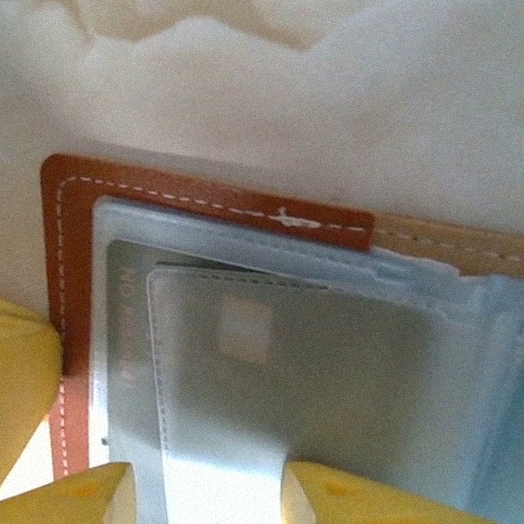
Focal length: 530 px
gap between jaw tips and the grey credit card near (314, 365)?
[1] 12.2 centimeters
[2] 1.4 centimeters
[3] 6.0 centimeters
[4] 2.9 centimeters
4

